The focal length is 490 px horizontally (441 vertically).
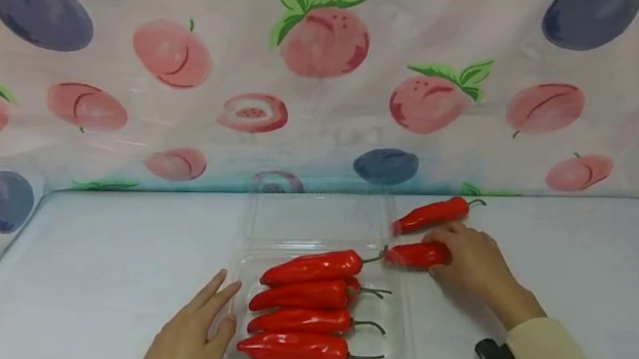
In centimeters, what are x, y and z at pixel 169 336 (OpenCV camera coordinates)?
(-15.5, 18.0, 53.3)

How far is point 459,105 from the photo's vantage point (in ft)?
2.056

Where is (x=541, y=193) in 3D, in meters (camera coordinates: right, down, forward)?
(0.358, 0.024, 0.789)

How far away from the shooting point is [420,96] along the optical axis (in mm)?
625

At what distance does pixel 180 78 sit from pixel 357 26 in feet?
0.742

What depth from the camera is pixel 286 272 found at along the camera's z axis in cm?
62.9

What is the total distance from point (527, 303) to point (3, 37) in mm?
682

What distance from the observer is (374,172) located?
2.565 ft

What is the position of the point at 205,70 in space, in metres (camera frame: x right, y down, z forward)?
(-0.136, -0.145, 0.582)

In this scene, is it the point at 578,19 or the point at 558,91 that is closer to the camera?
the point at 578,19

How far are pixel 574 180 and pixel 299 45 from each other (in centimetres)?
49.4

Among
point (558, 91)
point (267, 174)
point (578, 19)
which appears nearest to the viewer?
point (578, 19)

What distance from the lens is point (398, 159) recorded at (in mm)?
749

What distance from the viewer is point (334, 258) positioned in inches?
24.45

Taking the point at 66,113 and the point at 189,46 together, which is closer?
the point at 189,46

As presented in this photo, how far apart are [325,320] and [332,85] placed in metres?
0.321

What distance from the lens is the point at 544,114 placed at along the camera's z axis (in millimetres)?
644

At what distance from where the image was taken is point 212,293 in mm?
592

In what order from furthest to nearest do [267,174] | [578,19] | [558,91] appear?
[267,174] → [558,91] → [578,19]

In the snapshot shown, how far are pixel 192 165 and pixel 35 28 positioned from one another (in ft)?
1.001

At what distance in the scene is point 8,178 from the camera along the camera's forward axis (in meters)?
0.741

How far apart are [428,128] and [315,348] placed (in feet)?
1.128
